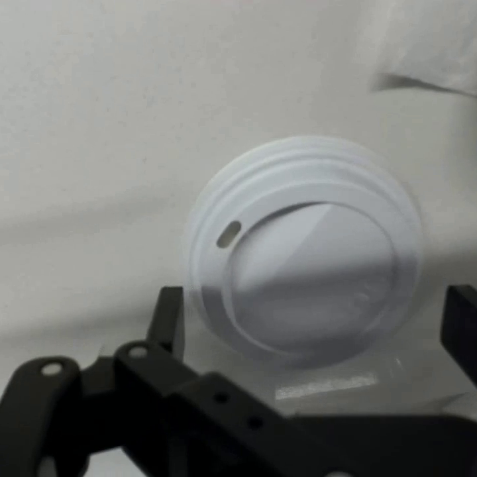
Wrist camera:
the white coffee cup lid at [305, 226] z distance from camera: 18 cm
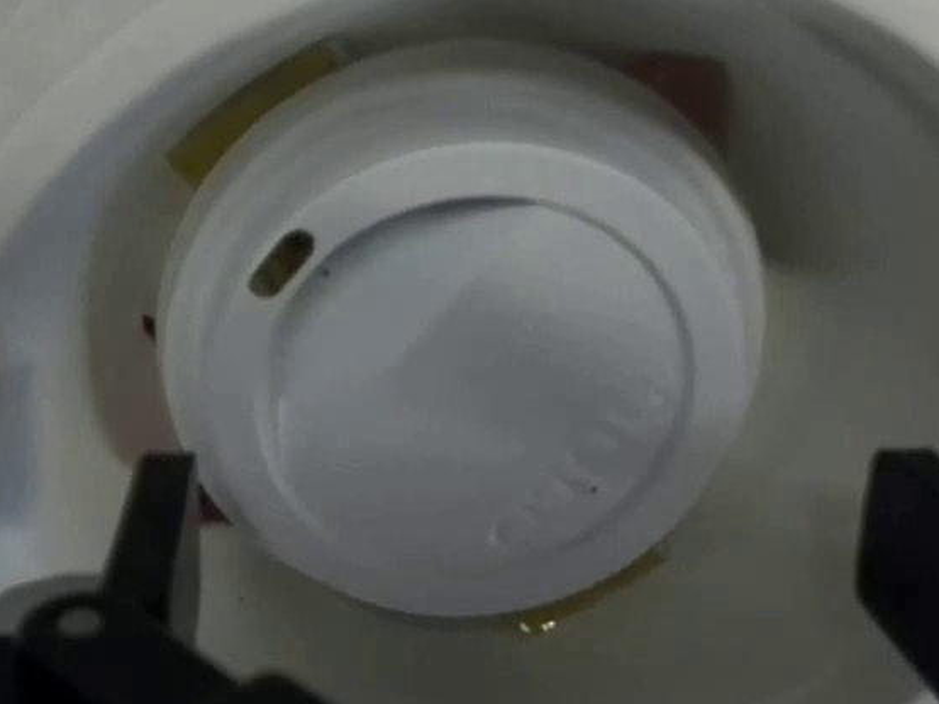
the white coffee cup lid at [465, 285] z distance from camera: 17 cm
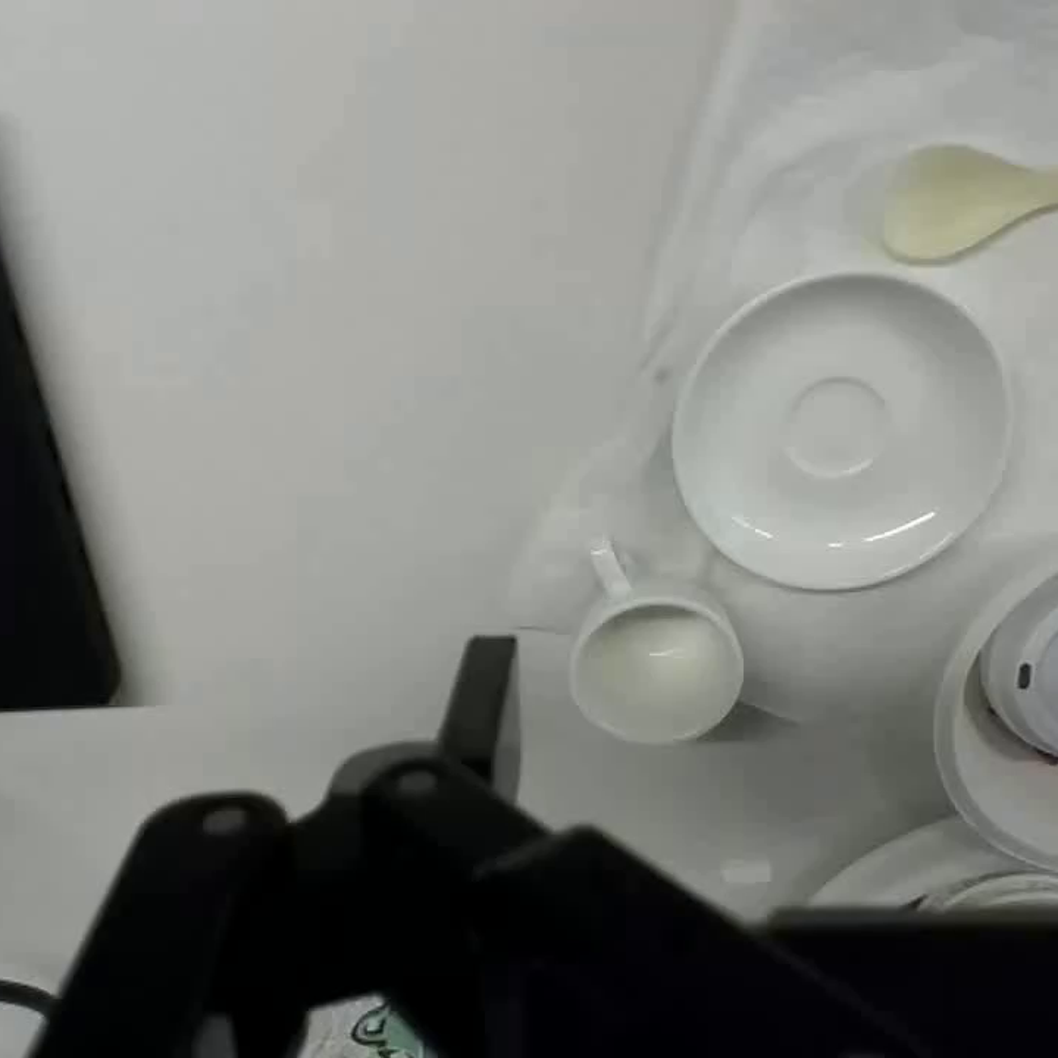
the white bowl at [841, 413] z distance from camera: 39 cm
